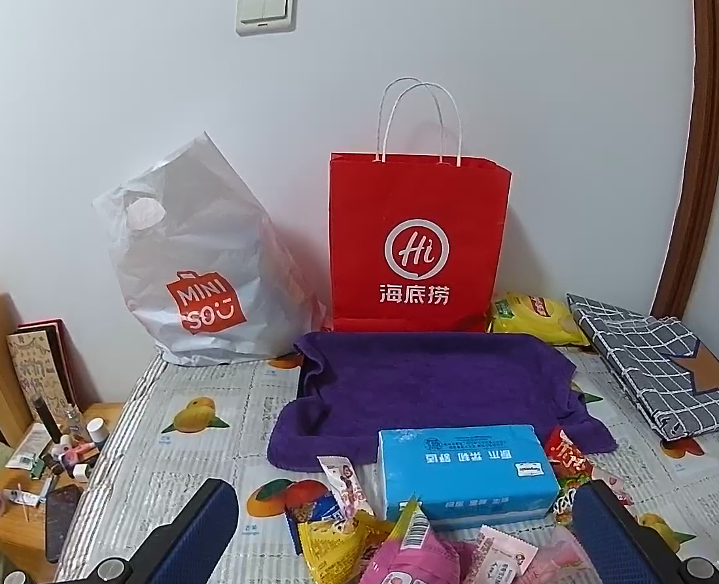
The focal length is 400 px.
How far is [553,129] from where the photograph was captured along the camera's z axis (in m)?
0.577

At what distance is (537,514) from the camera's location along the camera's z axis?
0.977ft

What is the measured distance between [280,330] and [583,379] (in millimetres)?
434

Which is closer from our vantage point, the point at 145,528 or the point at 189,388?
the point at 145,528

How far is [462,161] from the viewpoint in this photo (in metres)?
0.567

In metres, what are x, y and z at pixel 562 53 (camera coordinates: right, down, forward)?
(0.312, -0.417, 0.522)

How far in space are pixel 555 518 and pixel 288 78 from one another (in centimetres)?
65.7

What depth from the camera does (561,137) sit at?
1.910 ft

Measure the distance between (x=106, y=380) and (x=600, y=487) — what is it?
35.07 inches

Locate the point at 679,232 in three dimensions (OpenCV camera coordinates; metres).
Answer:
(0.631, -0.156, 0.620)

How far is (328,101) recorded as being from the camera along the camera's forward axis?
0.558m

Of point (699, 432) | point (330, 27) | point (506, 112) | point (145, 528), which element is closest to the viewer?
point (145, 528)

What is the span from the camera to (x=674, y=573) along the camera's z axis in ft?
0.149

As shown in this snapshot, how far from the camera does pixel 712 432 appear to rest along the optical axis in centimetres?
38.1

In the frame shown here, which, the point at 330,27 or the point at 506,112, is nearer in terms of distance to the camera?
the point at 330,27

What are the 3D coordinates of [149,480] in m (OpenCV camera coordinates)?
(-0.232, 0.187, 0.352)

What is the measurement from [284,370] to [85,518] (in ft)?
1.063

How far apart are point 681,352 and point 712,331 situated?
119 millimetres

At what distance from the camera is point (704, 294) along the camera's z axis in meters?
0.584

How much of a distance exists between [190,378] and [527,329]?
50.3 centimetres

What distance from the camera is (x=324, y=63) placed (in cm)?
53.4

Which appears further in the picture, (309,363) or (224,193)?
(309,363)

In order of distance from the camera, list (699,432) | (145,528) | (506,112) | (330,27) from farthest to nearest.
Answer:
(506,112) > (330,27) > (699,432) > (145,528)
